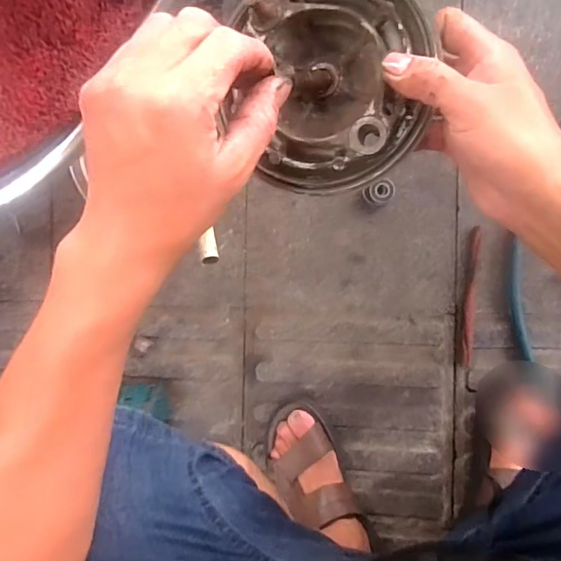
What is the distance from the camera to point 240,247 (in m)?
0.729

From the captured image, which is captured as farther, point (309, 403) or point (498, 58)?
point (309, 403)

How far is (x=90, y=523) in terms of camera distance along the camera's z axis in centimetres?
31.9

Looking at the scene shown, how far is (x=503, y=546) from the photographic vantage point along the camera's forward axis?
16.16 inches

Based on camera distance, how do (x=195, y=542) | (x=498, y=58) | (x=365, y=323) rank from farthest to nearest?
(x=365, y=323) > (x=195, y=542) > (x=498, y=58)

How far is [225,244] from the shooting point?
733 mm

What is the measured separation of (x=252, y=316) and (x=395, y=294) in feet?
0.686

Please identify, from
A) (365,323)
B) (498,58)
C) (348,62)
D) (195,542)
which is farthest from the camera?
(365,323)

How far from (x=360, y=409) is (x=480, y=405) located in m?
0.167

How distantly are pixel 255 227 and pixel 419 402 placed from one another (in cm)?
33.8

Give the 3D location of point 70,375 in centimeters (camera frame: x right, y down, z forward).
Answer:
(-10.7, 4.8, 27.9)

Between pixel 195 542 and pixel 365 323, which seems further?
pixel 365 323

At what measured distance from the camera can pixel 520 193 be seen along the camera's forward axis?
0.258m

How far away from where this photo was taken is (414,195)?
66.9 cm

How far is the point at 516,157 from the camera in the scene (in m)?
0.249

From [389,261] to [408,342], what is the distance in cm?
11.6

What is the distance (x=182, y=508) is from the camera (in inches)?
14.44

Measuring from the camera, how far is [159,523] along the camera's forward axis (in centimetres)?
35.5

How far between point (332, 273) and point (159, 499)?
414 millimetres

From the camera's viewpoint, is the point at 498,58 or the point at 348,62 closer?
the point at 498,58

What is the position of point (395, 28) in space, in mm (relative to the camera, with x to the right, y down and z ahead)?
(71, -153, 284)

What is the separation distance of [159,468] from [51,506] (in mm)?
88

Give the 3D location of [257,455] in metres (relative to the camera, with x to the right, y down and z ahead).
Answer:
(-0.024, 0.245, 0.730)
